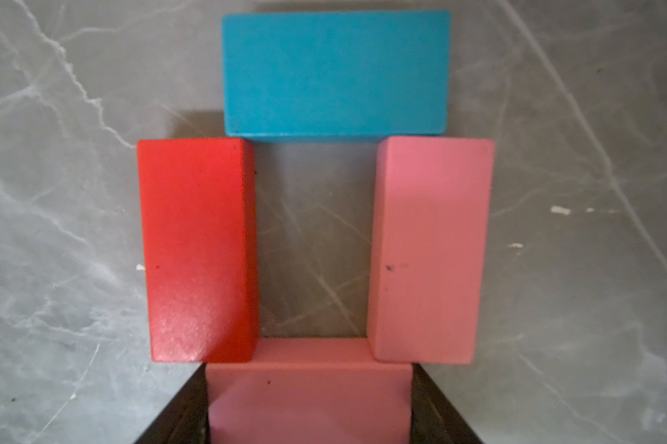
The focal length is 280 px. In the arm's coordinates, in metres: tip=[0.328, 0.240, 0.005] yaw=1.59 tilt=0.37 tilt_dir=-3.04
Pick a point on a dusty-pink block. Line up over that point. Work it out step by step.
Dusty-pink block: pixel (307, 398)
Going straight down, the gripper lands at: (306, 373)
Error right in the image ≈ 0.001 m
Error up in the image ≈ 0.002 m
Image right, in the arm's axes = (cos(yaw), sin(yaw)) = (cos(1.59), sin(1.59)) = (-0.019, 1.000)
Image up, in the arm's axes = (-sin(yaw), cos(yaw)) = (-1.000, -0.019)
Move = error right · image right + error up · image up = 0.001 · (-0.019, 1.000) + 0.002 · (-1.000, -0.019) = (-0.002, 0.001) m
Goal = tip + move = (0.328, 0.240) + (-0.002, 0.001) = (0.326, 0.241) m
Length of the move = √((-0.002)² + 0.001²) = 0.002 m
Lined up already (within 0.02 m)? 0.002 < 0.02, so yes
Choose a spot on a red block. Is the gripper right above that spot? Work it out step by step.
Red block: pixel (198, 249)
Going straight down, the gripper lands at: (306, 373)
Error right in the image ≈ -0.029 m
Error up in the image ≈ 0.043 m
Image right, in the arm's axes = (cos(yaw), sin(yaw)) = (cos(1.59), sin(1.59)) = (-0.019, 1.000)
Image up, in the arm's axes = (-sin(yaw), cos(yaw)) = (-1.000, -0.019)
Move = error right · image right + error up · image up = -0.029 · (-0.019, 1.000) + 0.043 · (-1.000, -0.019) = (-0.042, -0.030) m
Goal = tip + move = (0.328, 0.240) + (-0.042, -0.030) = (0.286, 0.210) m
Length of the move = √((-0.042)² + (-0.030)²) = 0.052 m
Lined up (within 0.02 m)? 0.052 ≥ 0.02, so no
